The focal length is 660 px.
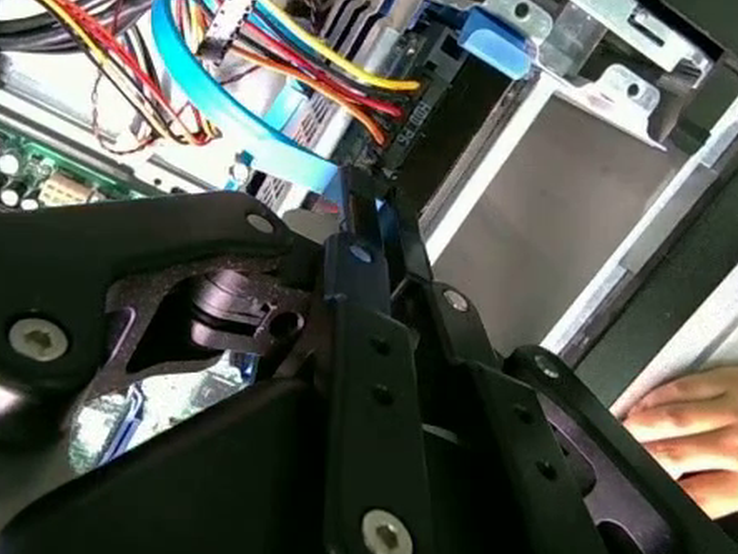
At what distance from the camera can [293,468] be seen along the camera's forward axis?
0.078 m

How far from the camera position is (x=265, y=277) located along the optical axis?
109 millimetres

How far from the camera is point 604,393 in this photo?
0.187m

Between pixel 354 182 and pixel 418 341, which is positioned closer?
pixel 418 341

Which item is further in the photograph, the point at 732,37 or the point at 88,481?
the point at 732,37

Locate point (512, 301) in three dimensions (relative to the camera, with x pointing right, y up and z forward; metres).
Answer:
(0.052, -0.009, 0.246)

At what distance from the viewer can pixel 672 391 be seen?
0.416 m

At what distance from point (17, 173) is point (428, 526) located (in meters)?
0.276

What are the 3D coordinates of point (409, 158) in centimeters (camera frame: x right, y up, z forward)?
(1.0, 3.0, 16.5)

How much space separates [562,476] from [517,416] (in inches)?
0.42

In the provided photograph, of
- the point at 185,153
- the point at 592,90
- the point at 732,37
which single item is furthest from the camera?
the point at 185,153

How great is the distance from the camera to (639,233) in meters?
0.173

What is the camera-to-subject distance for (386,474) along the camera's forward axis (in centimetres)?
7.3

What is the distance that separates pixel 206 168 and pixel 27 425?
0.836 ft

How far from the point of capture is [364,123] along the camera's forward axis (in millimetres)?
157

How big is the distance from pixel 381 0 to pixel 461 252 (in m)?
0.132

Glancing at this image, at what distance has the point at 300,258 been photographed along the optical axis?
11.8 centimetres
